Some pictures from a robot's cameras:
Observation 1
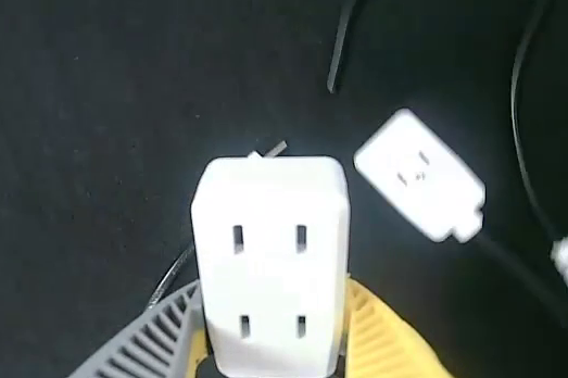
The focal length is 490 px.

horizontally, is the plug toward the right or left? Right.
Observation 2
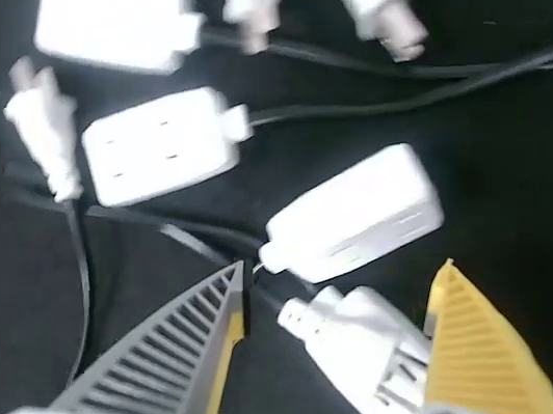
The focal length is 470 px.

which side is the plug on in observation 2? Left.
